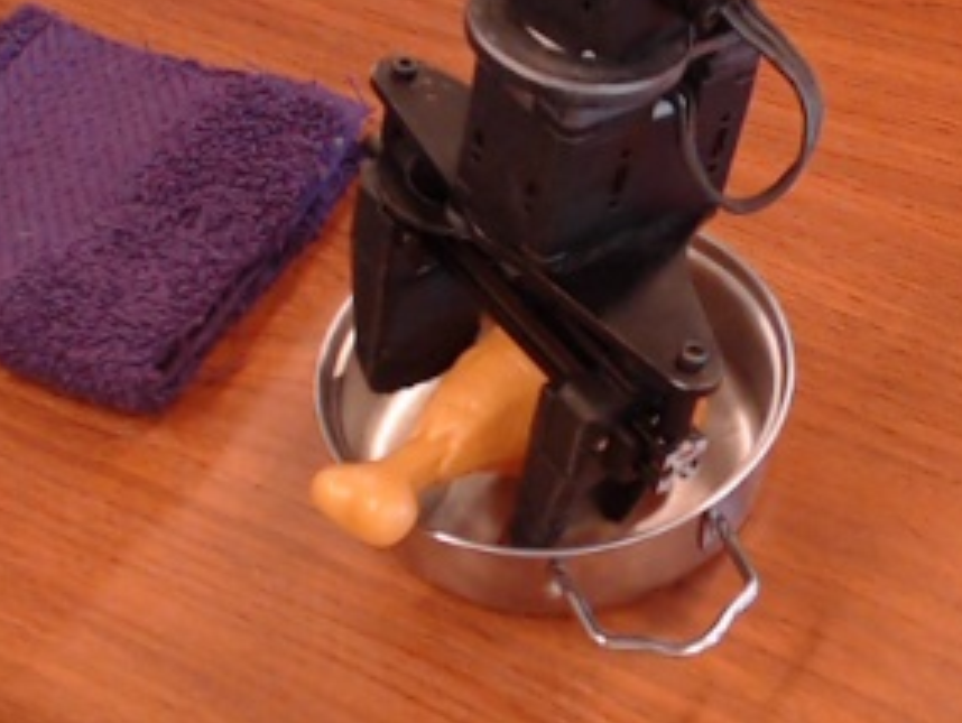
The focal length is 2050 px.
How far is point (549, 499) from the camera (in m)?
0.386
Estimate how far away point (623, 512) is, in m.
0.411
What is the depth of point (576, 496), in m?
0.380
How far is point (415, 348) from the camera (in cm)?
43.1
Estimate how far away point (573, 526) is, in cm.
38.8
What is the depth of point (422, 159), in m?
0.404
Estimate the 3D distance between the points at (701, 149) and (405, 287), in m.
0.075
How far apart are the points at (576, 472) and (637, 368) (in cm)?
2.2
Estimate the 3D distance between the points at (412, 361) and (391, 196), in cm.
4.7
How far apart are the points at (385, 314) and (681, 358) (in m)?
0.083
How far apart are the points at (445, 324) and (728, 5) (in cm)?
11.8
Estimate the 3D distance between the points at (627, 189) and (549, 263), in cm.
1.9
